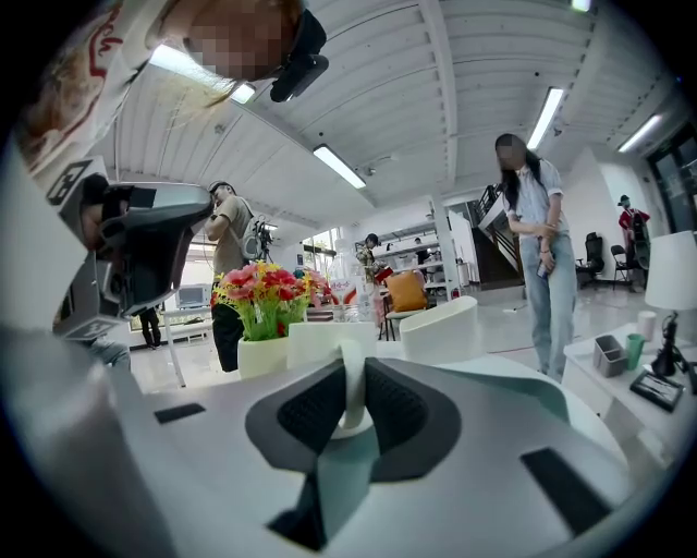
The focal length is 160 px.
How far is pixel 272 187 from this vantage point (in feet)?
9.370

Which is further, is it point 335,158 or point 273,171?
point 273,171

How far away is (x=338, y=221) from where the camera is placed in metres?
4.737

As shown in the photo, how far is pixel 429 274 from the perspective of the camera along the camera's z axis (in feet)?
11.532

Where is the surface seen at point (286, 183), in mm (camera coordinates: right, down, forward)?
(-1272, -1846, 2828)

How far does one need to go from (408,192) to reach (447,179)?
0.956 meters

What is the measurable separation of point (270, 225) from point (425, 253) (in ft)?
13.504

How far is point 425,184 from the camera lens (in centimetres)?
343.0

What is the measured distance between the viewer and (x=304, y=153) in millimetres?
2153

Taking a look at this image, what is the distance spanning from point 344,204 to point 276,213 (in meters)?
1.751

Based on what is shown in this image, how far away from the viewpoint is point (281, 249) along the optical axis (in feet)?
18.328

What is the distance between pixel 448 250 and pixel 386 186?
1966 millimetres

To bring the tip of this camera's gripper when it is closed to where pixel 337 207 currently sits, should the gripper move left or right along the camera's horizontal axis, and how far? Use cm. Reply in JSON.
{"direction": "left", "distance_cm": 39.3}

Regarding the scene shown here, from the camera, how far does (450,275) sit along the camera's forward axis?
9.794 ft

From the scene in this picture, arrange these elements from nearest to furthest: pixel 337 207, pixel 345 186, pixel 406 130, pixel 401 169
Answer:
pixel 406 130 < pixel 401 169 < pixel 345 186 < pixel 337 207

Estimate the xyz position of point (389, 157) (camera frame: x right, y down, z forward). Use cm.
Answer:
(58.2, -189.7, 221.2)

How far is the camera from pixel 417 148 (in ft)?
7.368

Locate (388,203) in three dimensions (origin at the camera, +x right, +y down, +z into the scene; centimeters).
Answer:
(93.1, -193.8, 398.3)

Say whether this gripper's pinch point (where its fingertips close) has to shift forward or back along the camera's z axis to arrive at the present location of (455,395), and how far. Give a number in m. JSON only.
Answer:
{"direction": "back", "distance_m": 0.036}

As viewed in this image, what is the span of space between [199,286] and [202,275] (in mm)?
3466

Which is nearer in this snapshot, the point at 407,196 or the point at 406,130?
the point at 406,130

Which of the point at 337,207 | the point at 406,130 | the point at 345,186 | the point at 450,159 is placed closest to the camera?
the point at 406,130

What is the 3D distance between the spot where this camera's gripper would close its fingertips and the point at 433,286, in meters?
3.338

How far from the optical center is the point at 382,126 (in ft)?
5.959

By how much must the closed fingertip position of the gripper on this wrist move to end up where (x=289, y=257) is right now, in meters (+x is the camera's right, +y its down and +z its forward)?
(-2.289, -0.801, 5.639)

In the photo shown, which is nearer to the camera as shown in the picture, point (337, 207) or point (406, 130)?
point (406, 130)

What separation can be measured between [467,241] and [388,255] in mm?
3679
